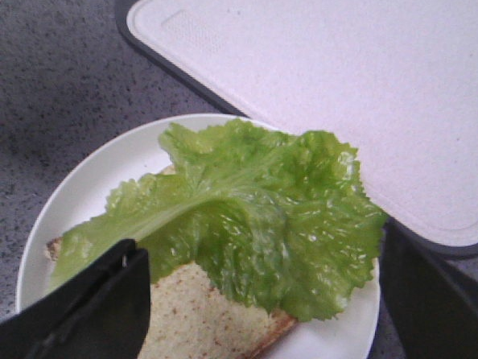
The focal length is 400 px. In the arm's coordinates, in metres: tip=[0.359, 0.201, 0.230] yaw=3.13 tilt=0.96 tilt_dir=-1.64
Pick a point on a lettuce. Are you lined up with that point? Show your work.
Lettuce: pixel (270, 210)
Where the gripper would land, going straight down: (252, 328)
Error right in the image ≈ 0.008 m
Error up in the image ≈ 0.047 m
Image right, in the arm's axes = (cos(yaw), sin(yaw)) = (cos(3.13), sin(3.13)) = (-1.000, 0.012)
Image up, in the arm's axes = (-sin(yaw), cos(yaw)) = (-0.012, -1.000)
Move = error right · image right + error up · image up = 0.008 · (-1.000, 0.012) + 0.047 · (-0.012, -1.000) = (-0.009, -0.047) m
Goal = tip + move = (0.359, 0.201) + (-0.009, -0.047) = (0.350, 0.154) m
Distance to move = √((-0.009)² + (-0.047)²) = 0.048 m
Lined up (within 0.02 m)? 0.048 ≥ 0.02, so no
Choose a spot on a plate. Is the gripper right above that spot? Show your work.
Plate: pixel (134, 154)
Where the gripper would land, going straight down: (252, 328)
Error right in the image ≈ -0.072 m
Error up in the image ≈ 0.104 m
Image right, in the arm's axes = (cos(yaw), sin(yaw)) = (cos(3.13), sin(3.13)) = (-1.000, 0.012)
Image up, in the arm's axes = (-sin(yaw), cos(yaw)) = (-0.012, -1.000)
Move = error right · image right + error up · image up = -0.072 · (-1.000, 0.012) + 0.104 · (-0.012, -1.000) = (0.071, -0.105) m
Goal = tip + move = (0.359, 0.201) + (0.071, -0.105) = (0.430, 0.096) m
Distance to move = √(0.071² + (-0.105)²) = 0.127 m
Lined up (within 0.02 m)? 0.127 ≥ 0.02, so no
